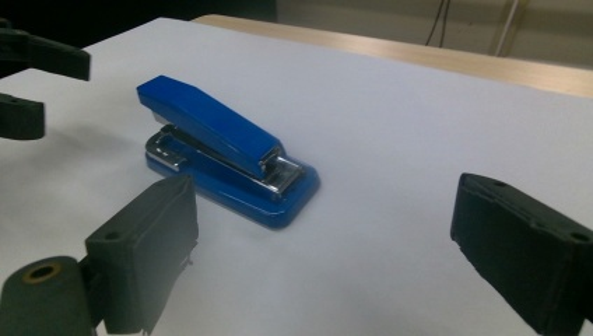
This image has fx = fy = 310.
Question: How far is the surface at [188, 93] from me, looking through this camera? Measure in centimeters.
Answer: The surface at [188, 93] sits about 19.7 centimeters away.

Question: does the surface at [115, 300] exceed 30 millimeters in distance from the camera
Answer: Yes.

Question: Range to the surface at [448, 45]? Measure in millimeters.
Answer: Depth: 1258 millimeters.

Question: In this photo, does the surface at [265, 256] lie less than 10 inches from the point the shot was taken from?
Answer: Yes.

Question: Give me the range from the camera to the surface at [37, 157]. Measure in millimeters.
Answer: About 257 millimeters from the camera.

